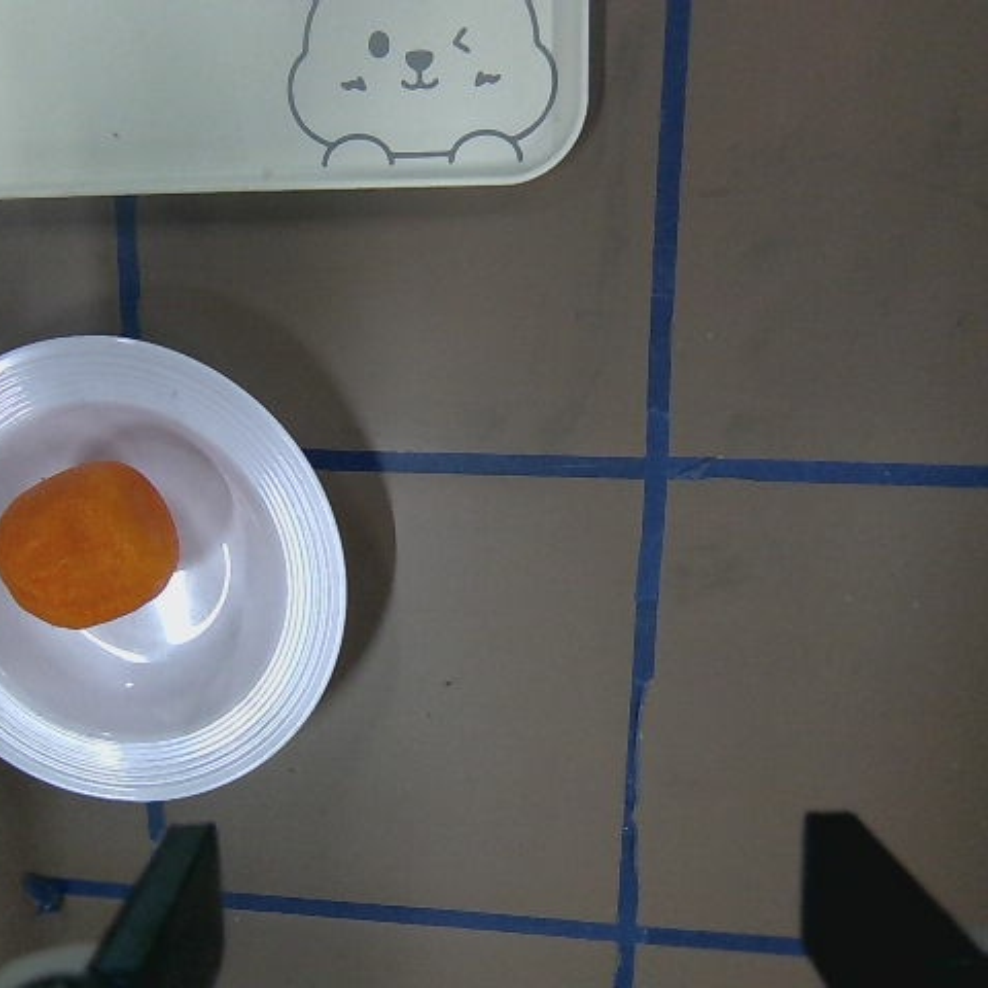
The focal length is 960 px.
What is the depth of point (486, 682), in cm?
46.6
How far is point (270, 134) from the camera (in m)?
0.42
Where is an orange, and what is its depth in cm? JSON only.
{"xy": [85, 546], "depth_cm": 40.1}
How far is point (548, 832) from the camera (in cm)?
47.9
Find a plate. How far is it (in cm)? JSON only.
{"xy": [167, 700], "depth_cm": 47.2}
